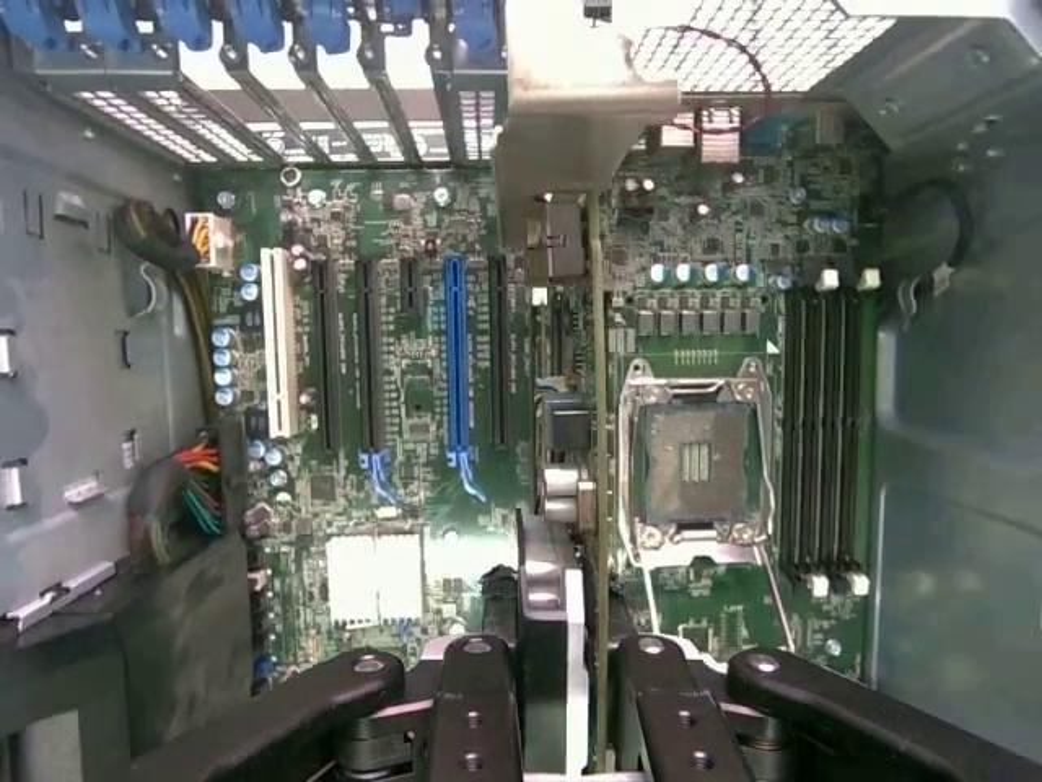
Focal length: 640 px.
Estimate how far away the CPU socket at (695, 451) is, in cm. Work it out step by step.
Physical size ≈ 8.7 cm
Endpoints: (695, 378), (695, 557)
Size in pixels = 557 - 378 = 179 px
Depth = focal length · physical size / size in pixels = 640 · 8.7 / 179 = 31.1 cm
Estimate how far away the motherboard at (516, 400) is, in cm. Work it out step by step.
Physical size ≈ 31.4 cm
Endpoints: (220, 403), (870, 397)
Size in pixels = √((870 - 220)² + (403 - 397)²) = 650 px
Depth = focal length · physical size / size in pixels = 640 · 31.4 / 650 = 30.9 cm
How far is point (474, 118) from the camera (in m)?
0.233
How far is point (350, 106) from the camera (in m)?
0.224
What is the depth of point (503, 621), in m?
0.125
